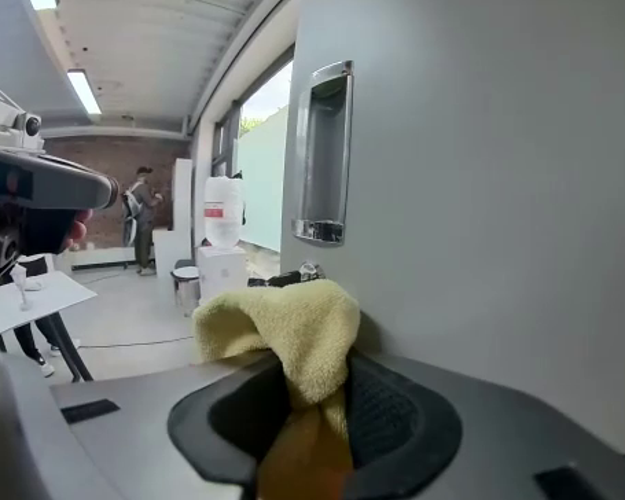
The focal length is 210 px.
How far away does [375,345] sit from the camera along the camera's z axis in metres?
0.103

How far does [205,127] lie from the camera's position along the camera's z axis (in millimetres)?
3037

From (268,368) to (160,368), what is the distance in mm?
1911

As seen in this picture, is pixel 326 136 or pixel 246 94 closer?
pixel 326 136

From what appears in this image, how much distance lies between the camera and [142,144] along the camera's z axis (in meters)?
3.134

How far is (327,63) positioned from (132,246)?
4.963 m

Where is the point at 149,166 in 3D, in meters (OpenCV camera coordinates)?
(-3.236, -1.622, 3.331)

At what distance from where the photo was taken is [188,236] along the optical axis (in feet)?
10.675

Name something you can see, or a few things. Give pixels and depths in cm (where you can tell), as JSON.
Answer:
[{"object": "recessed chrome handle", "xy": [327, 155], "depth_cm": 11.8}, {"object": "bunched yellow terry cloth", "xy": [286, 320], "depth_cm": 9.3}, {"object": "pale grey metal locker door", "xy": [536, 171]}]

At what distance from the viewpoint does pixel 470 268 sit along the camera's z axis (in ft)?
0.232

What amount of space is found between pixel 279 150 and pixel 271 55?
1.008 meters

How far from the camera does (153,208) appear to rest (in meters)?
3.409

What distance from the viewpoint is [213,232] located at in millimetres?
1335

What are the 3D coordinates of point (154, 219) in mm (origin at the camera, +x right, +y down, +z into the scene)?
(-3131, -598, 3535)

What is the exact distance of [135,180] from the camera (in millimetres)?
3212

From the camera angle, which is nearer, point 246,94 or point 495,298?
point 495,298

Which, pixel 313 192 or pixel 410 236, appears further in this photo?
pixel 313 192
